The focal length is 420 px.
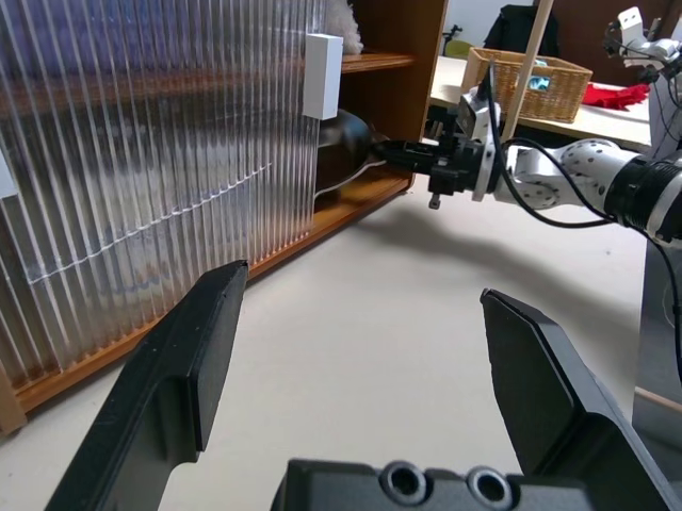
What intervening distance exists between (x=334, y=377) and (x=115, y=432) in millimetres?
222

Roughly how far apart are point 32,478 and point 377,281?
26.3 cm

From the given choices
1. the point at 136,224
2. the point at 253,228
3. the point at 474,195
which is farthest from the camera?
the point at 474,195

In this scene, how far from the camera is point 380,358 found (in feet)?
0.960

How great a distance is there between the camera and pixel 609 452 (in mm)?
68

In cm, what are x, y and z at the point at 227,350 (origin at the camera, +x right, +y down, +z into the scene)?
(-2.5, 2.1, 9.2)

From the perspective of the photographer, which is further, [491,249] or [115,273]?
[491,249]

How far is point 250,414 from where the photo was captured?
0.245m

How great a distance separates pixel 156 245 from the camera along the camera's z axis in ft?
0.835

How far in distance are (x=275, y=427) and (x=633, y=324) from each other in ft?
1.023

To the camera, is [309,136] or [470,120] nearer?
[309,136]

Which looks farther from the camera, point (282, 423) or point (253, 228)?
point (253, 228)

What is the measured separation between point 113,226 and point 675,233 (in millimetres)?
401

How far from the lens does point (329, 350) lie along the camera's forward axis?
294 mm

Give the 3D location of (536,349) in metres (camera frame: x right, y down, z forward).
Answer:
(0.039, 0.019, 0.083)

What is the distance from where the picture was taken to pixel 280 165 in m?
0.319

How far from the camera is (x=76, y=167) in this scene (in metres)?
0.199

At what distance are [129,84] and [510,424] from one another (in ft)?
0.713

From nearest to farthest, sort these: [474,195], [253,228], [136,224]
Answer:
[136,224] → [253,228] → [474,195]

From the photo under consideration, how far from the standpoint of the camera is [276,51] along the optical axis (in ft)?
0.886

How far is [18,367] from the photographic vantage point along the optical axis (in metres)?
0.213

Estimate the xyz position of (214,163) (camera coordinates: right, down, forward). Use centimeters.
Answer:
(-8.0, -5.9, 26.7)

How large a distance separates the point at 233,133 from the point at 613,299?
14.06 inches
